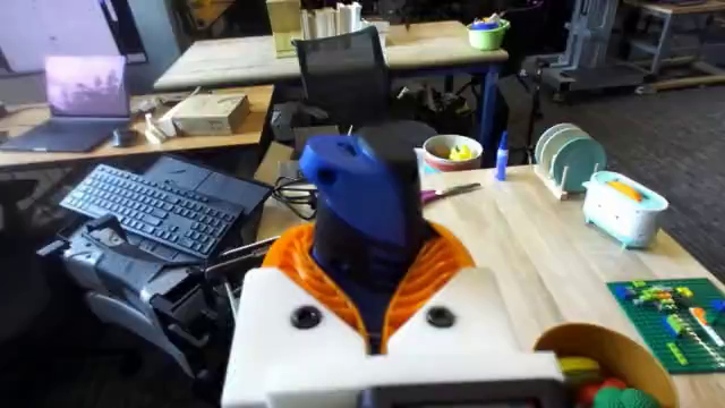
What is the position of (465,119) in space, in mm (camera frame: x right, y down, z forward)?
(560, -453, 2378)

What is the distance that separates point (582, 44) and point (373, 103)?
2625 millimetres

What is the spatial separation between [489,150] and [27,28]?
2.098m

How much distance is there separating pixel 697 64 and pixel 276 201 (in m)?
4.568

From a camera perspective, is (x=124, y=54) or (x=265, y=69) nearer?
(x=124, y=54)

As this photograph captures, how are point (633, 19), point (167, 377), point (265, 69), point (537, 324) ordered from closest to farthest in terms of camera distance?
1. point (537, 324)
2. point (167, 377)
3. point (265, 69)
4. point (633, 19)

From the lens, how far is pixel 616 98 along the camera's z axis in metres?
3.511

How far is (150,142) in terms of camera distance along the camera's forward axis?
138.2 cm

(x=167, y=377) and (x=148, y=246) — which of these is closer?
(x=148, y=246)

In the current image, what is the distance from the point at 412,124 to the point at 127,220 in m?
1.291

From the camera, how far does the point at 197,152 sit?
4.330 feet

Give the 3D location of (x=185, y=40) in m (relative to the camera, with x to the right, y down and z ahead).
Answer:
(-1.169, -1.017, 2.659)

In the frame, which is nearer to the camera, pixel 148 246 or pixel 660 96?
pixel 148 246

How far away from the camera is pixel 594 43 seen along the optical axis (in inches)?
140.77

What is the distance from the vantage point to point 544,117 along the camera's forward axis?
125.47 inches

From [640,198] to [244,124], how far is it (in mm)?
1174

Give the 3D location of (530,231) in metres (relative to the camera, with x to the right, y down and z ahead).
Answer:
(0.329, 0.067, 0.836)

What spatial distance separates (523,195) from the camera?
94.9cm

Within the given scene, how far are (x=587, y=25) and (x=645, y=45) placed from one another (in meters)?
0.678

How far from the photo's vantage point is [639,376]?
18.88 inches

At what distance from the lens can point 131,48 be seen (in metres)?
1.723

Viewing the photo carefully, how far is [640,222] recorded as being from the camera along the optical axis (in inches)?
29.14

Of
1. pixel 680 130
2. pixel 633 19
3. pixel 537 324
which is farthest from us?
pixel 633 19
